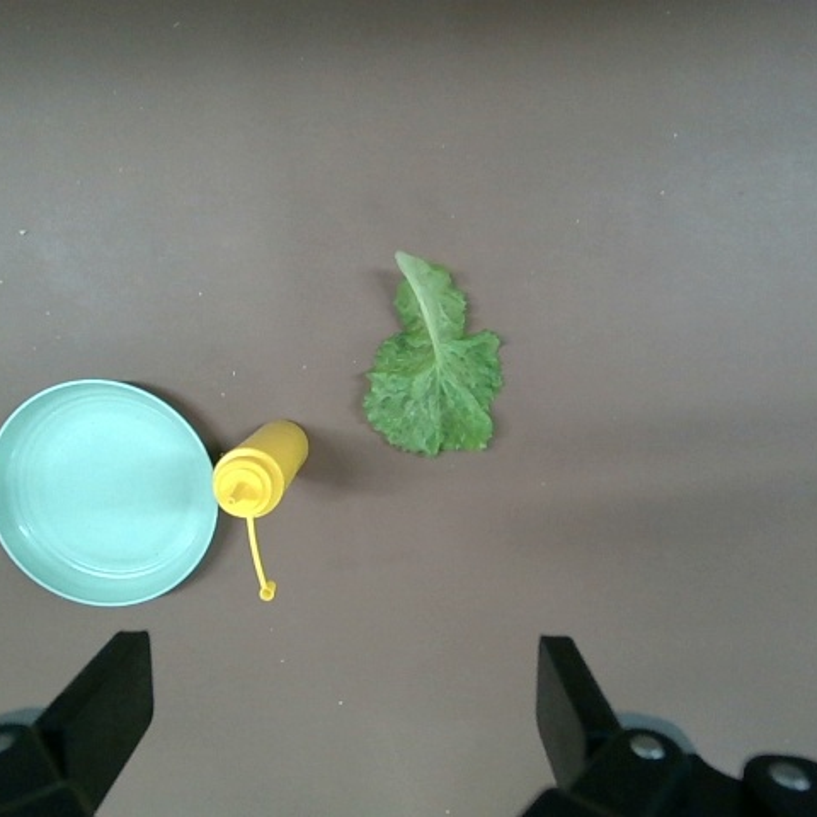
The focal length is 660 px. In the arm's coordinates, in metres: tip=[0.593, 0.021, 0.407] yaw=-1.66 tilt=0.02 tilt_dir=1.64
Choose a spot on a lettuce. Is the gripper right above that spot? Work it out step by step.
Lettuce: pixel (433, 366)
Spot straight below the gripper: (385, 425)
Gap right in the picture ≈ 0.040 m
Gap up in the picture ≈ 0.051 m
Picture right, in the arm's axes = (cos(yaw), sin(yaw)) = (cos(-1.66), sin(-1.66)) = (-0.089, -0.996)
Picture up, in the arm's axes = (-sin(yaw), cos(yaw)) = (0.996, -0.089)
Move = gap right × picture right + gap up × picture up = 0.040 × (-0.089, -0.996) + 0.051 × (0.996, -0.089) = (0.047, -0.044) m
New position = tip + move = (0.593, 0.021) + (0.047, -0.044) = (0.640, -0.023) m
Length of the move = √(0.047² + (-0.044)²) = 0.064 m
Lined up (within 0.02 m)? 0.064 ≥ 0.02, so no
